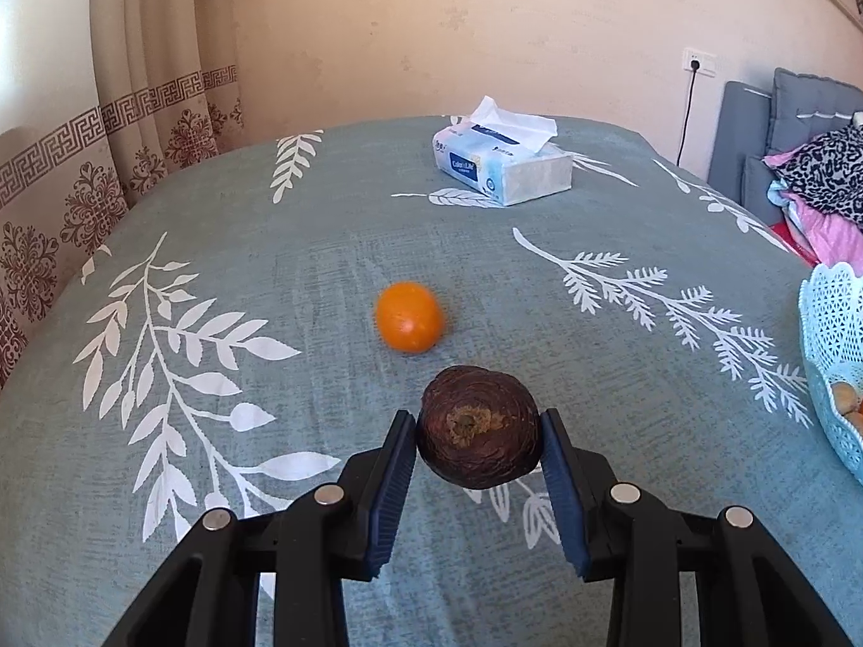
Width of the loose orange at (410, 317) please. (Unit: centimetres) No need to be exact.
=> 4 centimetres wide.
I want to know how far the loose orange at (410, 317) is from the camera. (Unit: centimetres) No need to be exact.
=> 21 centimetres or so.
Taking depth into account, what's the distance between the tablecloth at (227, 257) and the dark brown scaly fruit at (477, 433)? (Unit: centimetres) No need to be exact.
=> Approximately 29 centimetres.
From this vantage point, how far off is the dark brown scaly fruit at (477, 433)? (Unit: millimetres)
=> Roughly 114 millimetres from the viewpoint.
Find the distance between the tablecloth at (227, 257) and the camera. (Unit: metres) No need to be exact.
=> About 0.29 metres from the camera.
